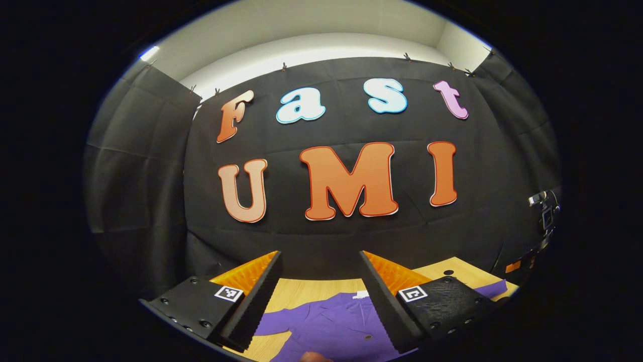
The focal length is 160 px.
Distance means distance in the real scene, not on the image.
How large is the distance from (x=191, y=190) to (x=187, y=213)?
0.186 meters

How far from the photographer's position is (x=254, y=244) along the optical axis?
0.729 metres

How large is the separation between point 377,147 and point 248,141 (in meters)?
0.617

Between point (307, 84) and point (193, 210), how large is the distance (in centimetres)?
108.1

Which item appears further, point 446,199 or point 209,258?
point 209,258

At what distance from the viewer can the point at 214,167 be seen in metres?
0.774

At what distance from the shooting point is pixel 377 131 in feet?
2.013

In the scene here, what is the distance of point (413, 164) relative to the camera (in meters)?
0.596

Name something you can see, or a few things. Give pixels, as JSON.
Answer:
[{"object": "jacket", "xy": [332, 327]}]

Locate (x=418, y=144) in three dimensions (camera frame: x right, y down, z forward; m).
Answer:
(0.426, -0.202, 0.589)

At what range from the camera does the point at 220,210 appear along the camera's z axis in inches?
29.82

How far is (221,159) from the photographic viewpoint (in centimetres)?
76.7

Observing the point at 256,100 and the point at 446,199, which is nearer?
the point at 446,199

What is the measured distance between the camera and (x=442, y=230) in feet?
1.943

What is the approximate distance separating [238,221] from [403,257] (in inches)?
33.65

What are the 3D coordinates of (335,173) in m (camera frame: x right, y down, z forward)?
(0.062, -0.056, 0.649)

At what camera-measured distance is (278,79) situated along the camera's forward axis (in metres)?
0.735
